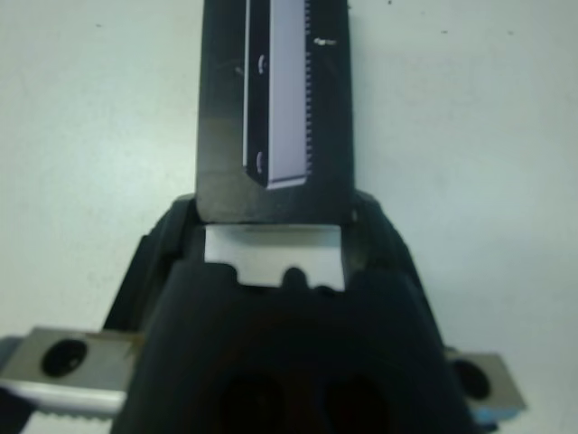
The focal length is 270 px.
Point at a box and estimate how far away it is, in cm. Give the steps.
Location: (275, 146)
Edges: (199, 112), (351, 112)
Size in the image = 351 - 199 = 152 px
Physical size ≈ 5.7 cm
Distance = focal length · physical size / size in the image = 270 · 5.7 / 152 = 10.1 cm
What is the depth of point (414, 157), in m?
0.127
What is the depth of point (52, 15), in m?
0.134
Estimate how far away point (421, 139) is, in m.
0.128
